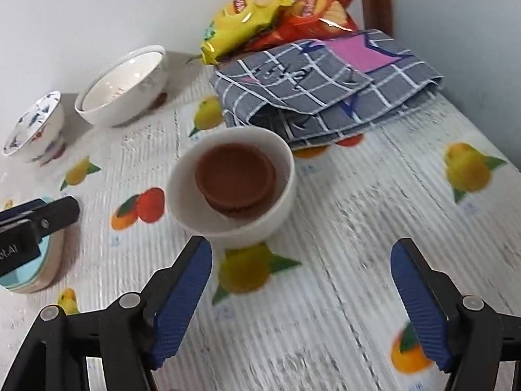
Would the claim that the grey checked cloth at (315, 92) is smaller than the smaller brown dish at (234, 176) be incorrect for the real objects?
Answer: yes
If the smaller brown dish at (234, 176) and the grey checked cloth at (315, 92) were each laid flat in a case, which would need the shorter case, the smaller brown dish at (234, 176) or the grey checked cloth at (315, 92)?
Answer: the smaller brown dish
